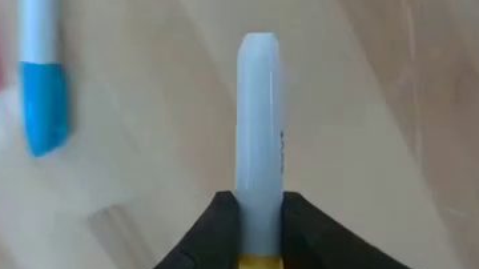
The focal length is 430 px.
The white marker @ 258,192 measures 0.010 m across.
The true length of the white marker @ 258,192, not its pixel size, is 0.050 m.
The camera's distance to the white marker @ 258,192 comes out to 0.098 m.
